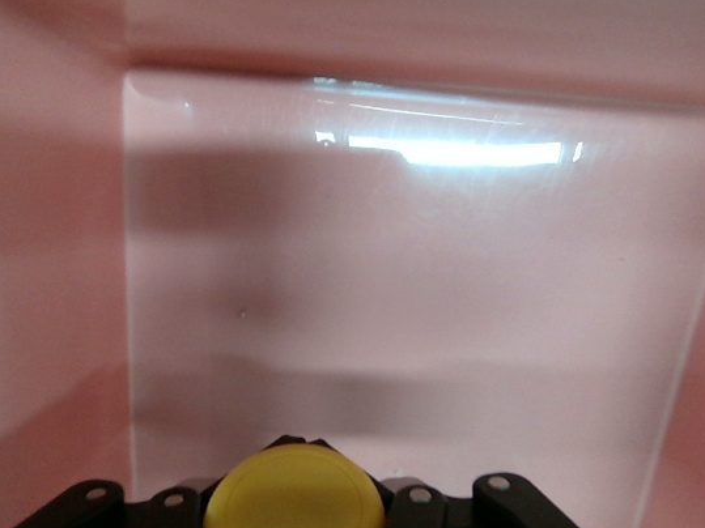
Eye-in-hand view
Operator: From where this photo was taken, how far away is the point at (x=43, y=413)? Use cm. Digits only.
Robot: 14.9
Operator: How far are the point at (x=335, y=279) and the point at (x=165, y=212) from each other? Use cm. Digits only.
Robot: 6.5
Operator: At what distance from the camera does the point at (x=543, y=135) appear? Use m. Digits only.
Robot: 0.173
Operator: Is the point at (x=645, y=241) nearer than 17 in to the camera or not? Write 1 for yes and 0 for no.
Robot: 1
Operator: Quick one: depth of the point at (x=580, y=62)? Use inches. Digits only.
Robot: 4.9
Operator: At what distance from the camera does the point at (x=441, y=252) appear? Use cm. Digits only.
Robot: 18.3
